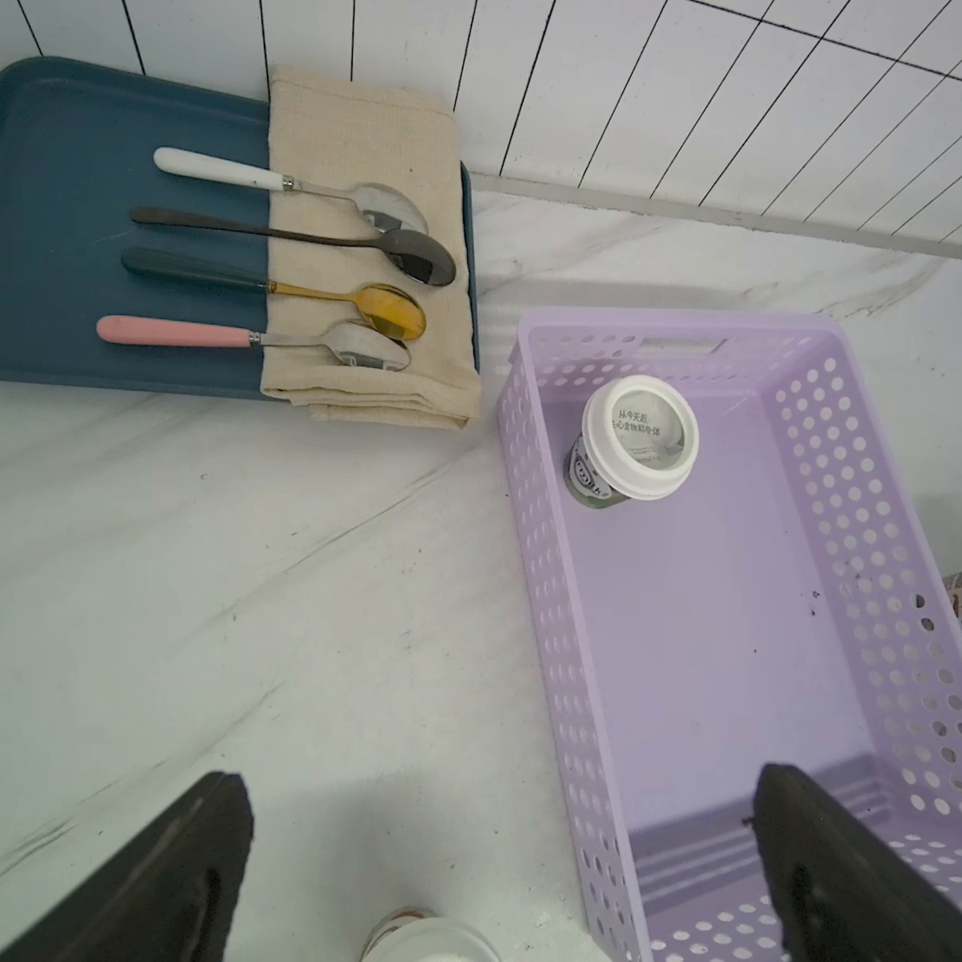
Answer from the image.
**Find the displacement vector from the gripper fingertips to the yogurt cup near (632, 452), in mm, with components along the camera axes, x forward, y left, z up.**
(221, -88, 67)

